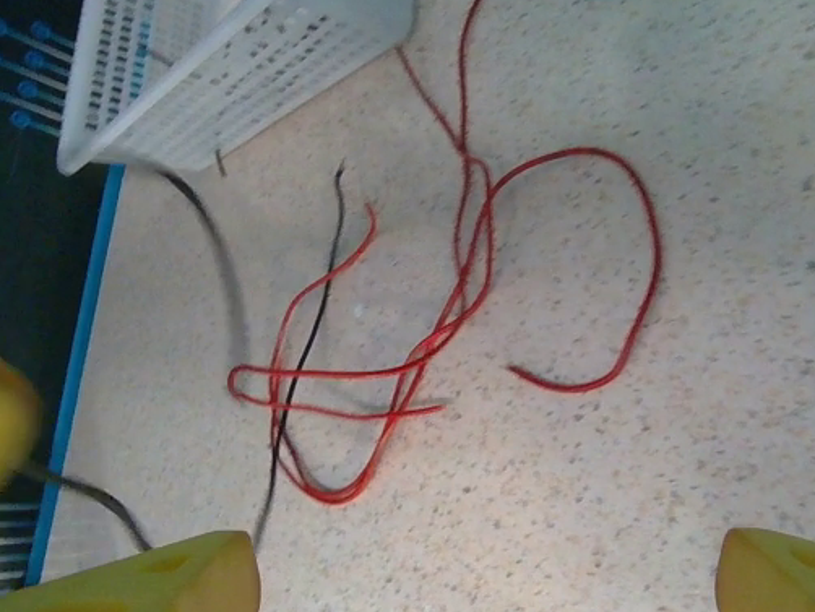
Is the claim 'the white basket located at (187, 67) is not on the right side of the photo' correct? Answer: Yes.
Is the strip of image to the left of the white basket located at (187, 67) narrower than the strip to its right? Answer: Yes.
